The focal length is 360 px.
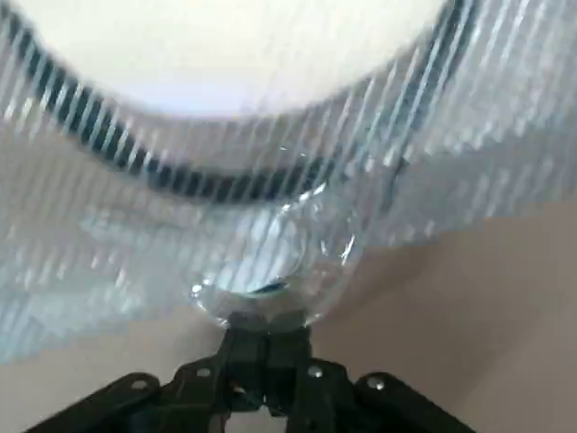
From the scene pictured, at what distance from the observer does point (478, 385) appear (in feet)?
0.583

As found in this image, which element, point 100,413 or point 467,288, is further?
point 467,288

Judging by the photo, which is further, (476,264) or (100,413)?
(476,264)

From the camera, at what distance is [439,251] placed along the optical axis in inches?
7.05

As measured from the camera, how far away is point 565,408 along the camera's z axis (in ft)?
0.576

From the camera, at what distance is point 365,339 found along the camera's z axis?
18.1cm

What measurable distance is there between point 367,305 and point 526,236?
8.8 centimetres

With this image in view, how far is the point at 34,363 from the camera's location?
0.618 ft

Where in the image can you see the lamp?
[296, 257]

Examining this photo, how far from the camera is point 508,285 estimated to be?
0.582ft

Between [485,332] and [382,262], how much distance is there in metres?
0.064

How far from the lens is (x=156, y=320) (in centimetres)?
18.5

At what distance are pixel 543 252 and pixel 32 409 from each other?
0.277m

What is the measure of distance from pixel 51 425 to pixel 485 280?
0.599 ft

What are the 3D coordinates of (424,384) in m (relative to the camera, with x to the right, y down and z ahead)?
(0.069, 0.086, 0.179)

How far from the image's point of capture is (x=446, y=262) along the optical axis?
17.9 centimetres

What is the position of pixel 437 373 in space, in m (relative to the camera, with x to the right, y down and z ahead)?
(0.076, 0.080, 0.179)
